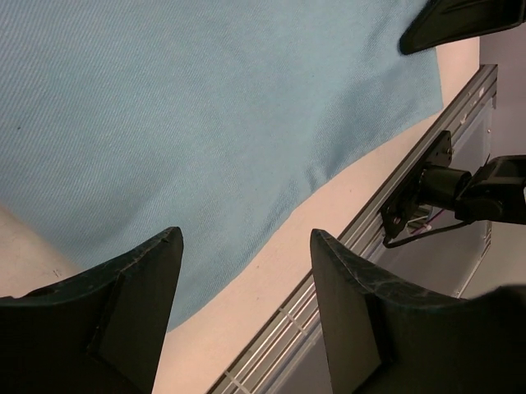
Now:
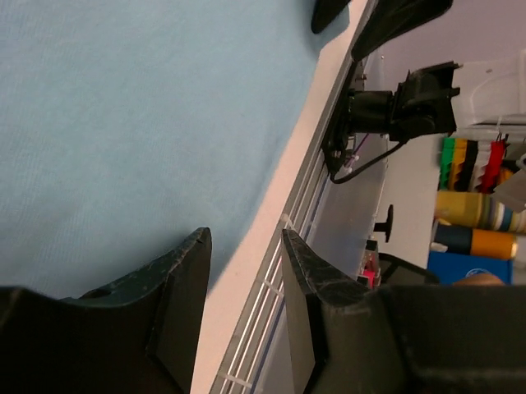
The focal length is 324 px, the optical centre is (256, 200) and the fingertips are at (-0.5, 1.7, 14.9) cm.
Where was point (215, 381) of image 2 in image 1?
[222, 380]
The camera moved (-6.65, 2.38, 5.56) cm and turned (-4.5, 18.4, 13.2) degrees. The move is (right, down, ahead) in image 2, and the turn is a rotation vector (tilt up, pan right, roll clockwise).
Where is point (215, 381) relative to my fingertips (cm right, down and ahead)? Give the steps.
Match in image 1: (222, 380)
Lens distortion: small
With the camera's turn undone = (222, 380) rotated by (4.5, -18.4, -13.2) degrees = (156, 374)
Disparity in x = 156 - 215 = -59 px
Pixels from centre = 156 - 256 = -100 px
Depth = (focal length × move right - pixels from centre × move ahead) / disparity = (324 × (-6.65) - (-100) × 5.56) / (-59) = (-2154.6 - (-556)) / (-59) = -1598.6 / (-59) = 27.1 cm
Right of the camera ≈ -3.4 cm
Down from the camera ≈ 15.3 cm
Offset = (right, down, depth) - fingertips = (-3.4, 15.3, 27.1) - (-0.5, 1.7, 14.9) = (-2.9, 13.6, 12.2) cm
Between the fingers? no
